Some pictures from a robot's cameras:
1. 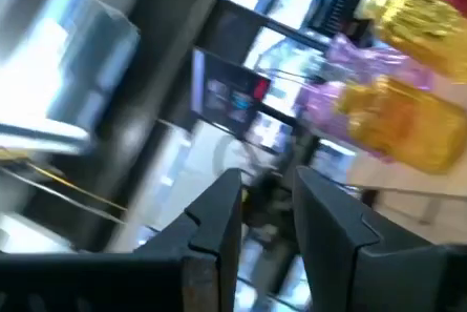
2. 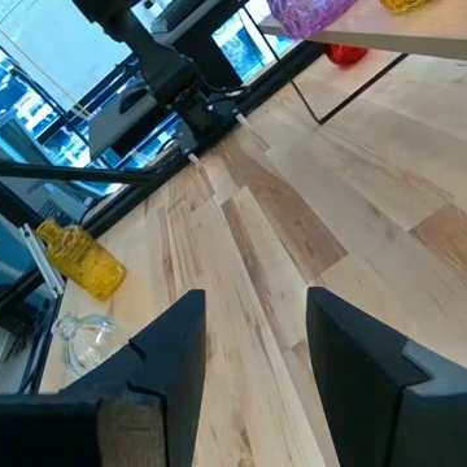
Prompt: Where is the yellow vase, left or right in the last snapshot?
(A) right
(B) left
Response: B

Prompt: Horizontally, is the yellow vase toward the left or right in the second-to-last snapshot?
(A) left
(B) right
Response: B

